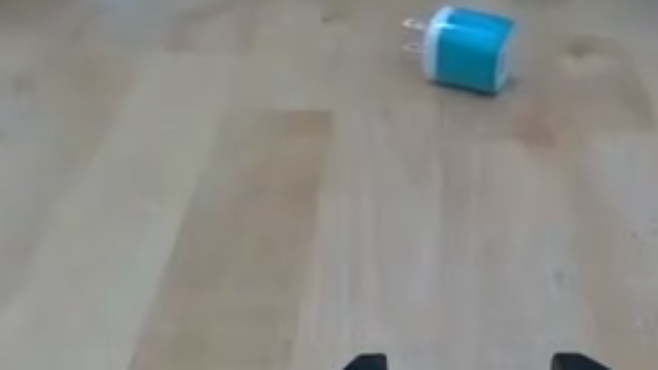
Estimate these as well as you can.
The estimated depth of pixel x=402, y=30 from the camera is 40.6 cm.
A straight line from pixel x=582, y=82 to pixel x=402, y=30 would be 9.9 cm long.
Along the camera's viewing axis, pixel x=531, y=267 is 25.7 cm out.
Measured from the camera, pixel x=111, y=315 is 24.9 cm away.
